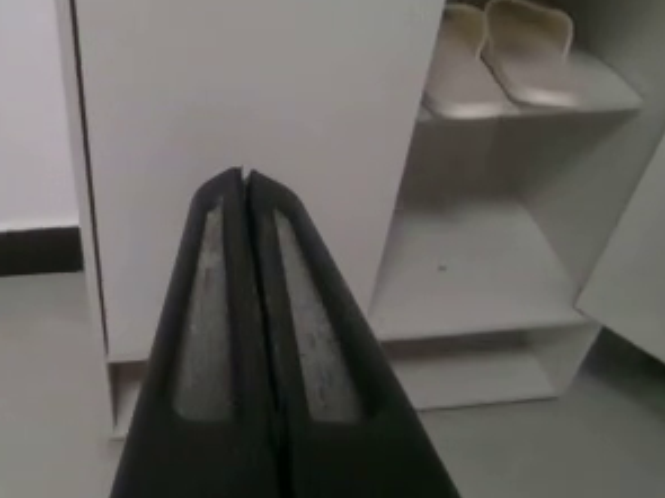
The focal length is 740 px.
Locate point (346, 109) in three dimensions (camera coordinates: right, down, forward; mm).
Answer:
(8, -102, 550)

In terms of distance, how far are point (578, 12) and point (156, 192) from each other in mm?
490

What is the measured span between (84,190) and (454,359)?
53.8 cm

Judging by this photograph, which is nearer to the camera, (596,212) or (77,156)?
(77,156)

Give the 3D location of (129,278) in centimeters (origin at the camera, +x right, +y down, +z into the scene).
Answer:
(-16.9, 2.4, 59.7)

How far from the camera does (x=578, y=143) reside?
2.701 feet

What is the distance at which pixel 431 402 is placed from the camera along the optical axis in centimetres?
86.8

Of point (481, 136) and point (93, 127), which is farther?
point (481, 136)

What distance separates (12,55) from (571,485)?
751 mm

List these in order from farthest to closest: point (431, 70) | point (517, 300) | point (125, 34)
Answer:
point (517, 300) → point (431, 70) → point (125, 34)

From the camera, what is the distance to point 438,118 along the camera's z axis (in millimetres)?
666

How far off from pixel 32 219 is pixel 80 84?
0.459 meters

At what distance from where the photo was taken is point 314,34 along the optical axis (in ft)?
1.643

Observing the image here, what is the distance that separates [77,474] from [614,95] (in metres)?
0.635

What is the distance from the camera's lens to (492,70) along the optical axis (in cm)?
72.4

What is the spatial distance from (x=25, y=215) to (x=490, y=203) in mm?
561

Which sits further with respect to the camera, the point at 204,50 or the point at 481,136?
the point at 481,136

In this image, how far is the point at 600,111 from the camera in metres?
0.718

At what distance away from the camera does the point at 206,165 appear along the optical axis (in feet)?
1.790

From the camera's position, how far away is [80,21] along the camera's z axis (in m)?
0.438

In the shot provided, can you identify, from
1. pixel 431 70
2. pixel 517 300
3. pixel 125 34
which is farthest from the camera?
pixel 517 300

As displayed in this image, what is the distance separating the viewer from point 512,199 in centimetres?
93.9

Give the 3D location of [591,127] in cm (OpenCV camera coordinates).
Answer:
(25.1, -12.2, 79.7)
